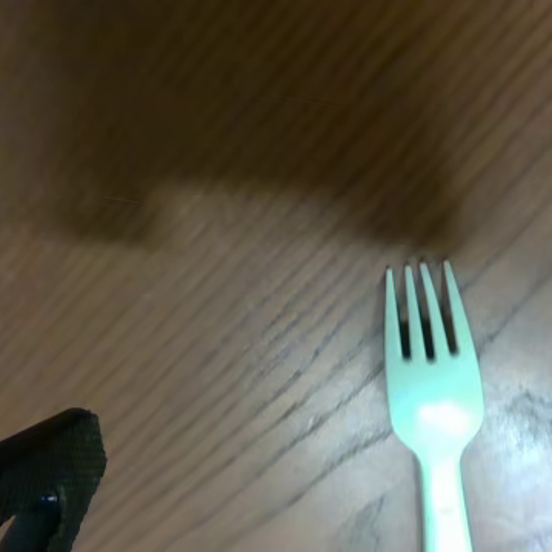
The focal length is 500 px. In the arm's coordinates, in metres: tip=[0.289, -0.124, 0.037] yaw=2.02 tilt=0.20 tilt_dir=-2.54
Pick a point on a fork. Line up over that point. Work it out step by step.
Fork: pixel (434, 375)
Going straight down, the gripper lands at: (337, 354)
Gap right in the image ≈ 0.026 m
Gap up in the image ≈ -0.001 m
Image right, in the arm's axes = (cos(yaw), sin(yaw)) = (cos(2.02), sin(2.02)) = (-0.434, 0.901)
Image up, in the arm's axes = (-sin(yaw), cos(yaw)) = (-0.901, -0.434)
Move = gap right * image right + gap up * image up = 0.026 * (-0.434, 0.901) + (-0.001) * (-0.901, -0.434) = (-0.010, 0.024) m
Goal = tip + move = (0.289, -0.124) + (-0.010, 0.024) = (0.279, -0.100) m
Distance to move = sqrt((-0.010)^2 + 0.024^2) = 0.026 m
Already lined up (within 0.02 m)? 0.026 >= 0.02, so no
